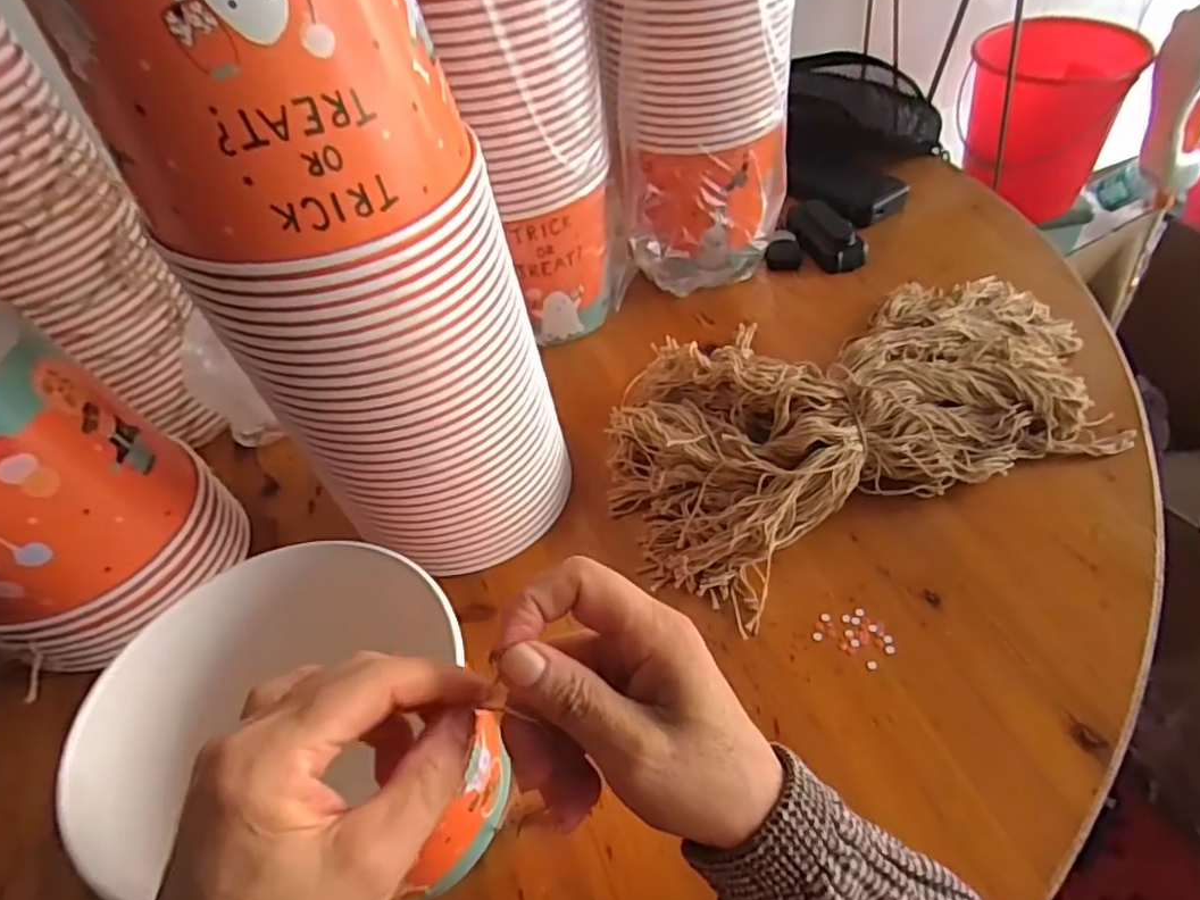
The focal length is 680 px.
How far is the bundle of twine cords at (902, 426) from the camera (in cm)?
52.8
